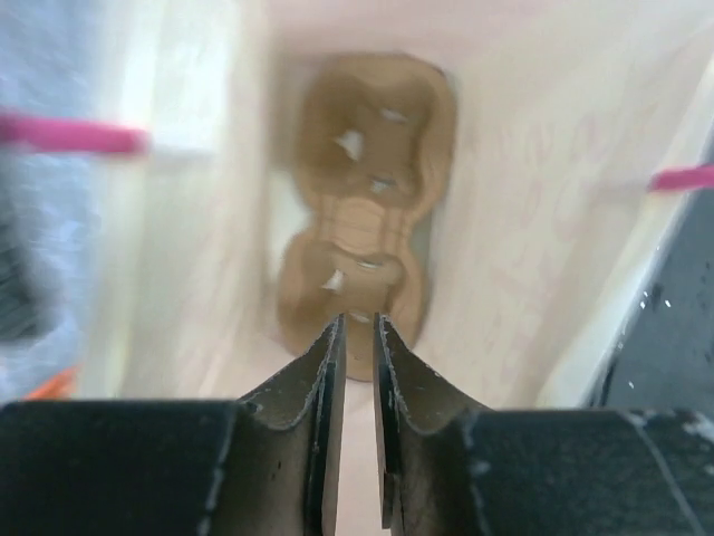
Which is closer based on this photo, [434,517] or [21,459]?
[21,459]

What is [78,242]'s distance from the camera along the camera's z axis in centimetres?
43.3

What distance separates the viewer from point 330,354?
0.348 feet

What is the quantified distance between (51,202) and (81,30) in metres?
0.165

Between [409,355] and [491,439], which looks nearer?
[491,439]

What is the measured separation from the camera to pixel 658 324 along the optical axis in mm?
312

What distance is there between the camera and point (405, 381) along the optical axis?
0.291 ft

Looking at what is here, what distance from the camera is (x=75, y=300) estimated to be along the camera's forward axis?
1.465 ft

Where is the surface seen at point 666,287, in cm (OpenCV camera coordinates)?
(21.5, 1.3, 30.7)

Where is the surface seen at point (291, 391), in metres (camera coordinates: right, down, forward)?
(-0.014, 0.023, 0.084)

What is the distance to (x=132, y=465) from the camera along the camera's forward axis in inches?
1.21

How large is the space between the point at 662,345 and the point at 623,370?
32mm

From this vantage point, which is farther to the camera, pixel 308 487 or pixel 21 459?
pixel 308 487

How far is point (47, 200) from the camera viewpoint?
0.434 meters

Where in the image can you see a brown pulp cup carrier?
(363, 246)

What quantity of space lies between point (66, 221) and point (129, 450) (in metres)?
0.493

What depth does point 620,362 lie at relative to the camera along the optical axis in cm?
32.3
